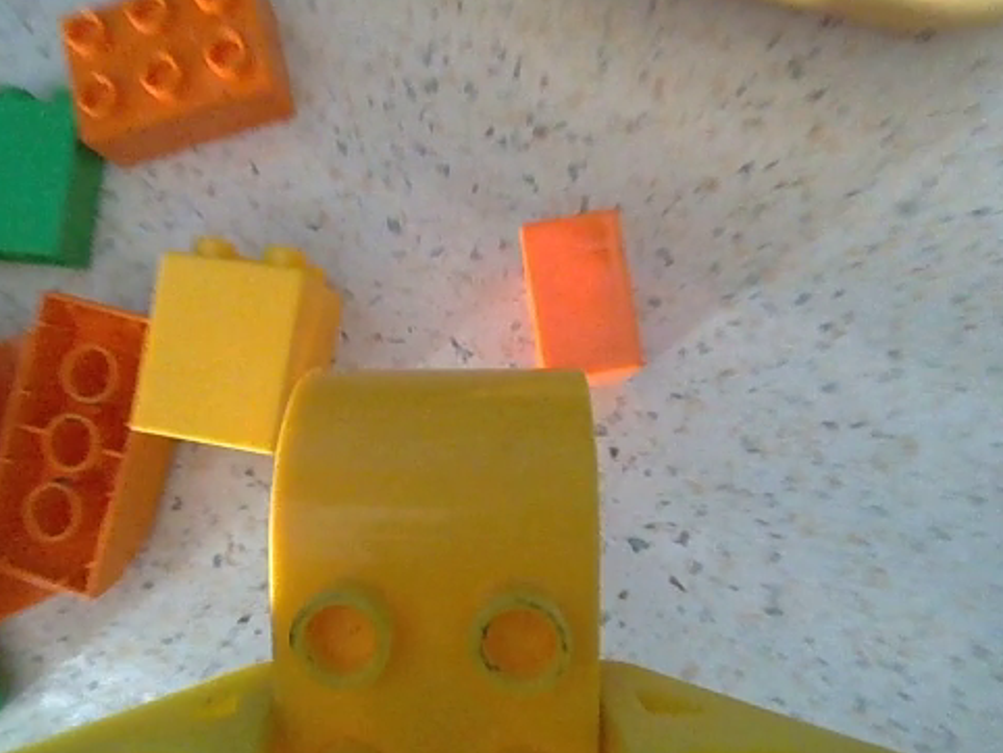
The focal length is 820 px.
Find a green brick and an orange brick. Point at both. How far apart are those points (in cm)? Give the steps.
Green brick: pixel (28, 179), depth ≈ 19.4 cm
Orange brick: pixel (179, 69), depth ≈ 18.2 cm
Offset across the image ≈ 4.6 cm
Depth offset = 19.4 - 18.2 = 1.2 cm
Straight-line distance = √(offset across the image² + depth offset²) = √(4.6² + 1.2²) = 4.8 cm
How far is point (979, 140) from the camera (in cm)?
17.7
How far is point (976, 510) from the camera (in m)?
0.172
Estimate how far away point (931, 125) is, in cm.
17.8
